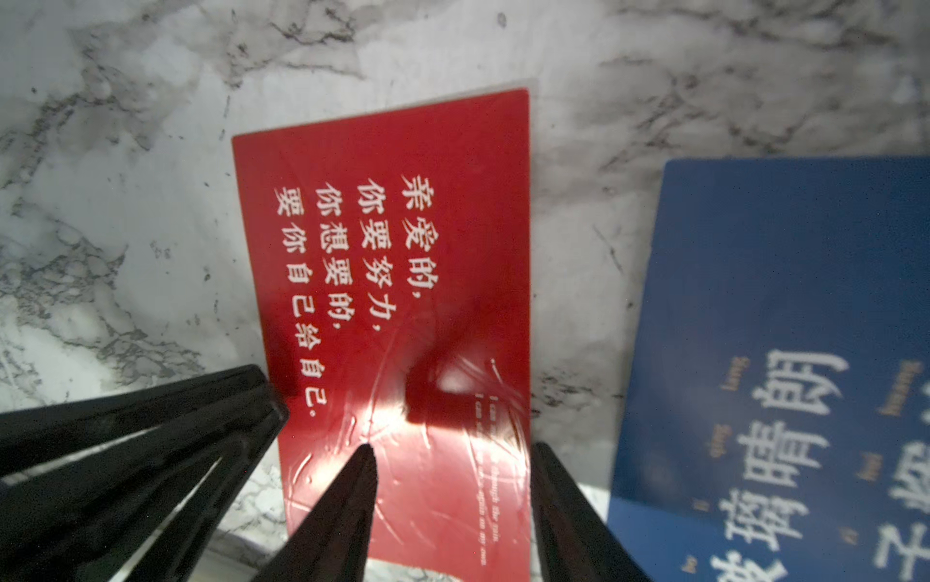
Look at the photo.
1. Work out how far the red card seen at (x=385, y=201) is from the camera's viewpoint. I need it in cm. Reply in plain English.
Roughly 9.4 centimeters from the viewpoint.
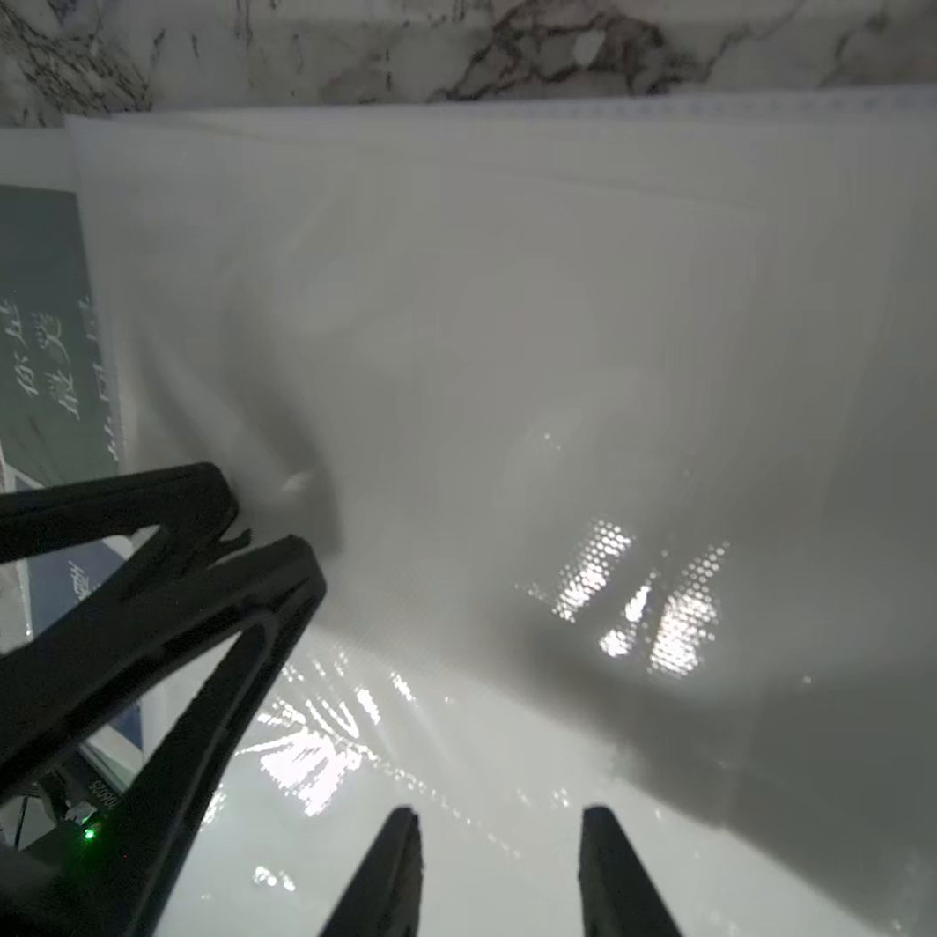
2. Work out how far the green card is from the camera's viewpoint. I need it in cm. Reply in plain English.
Roughly 18.3 centimeters from the viewpoint.
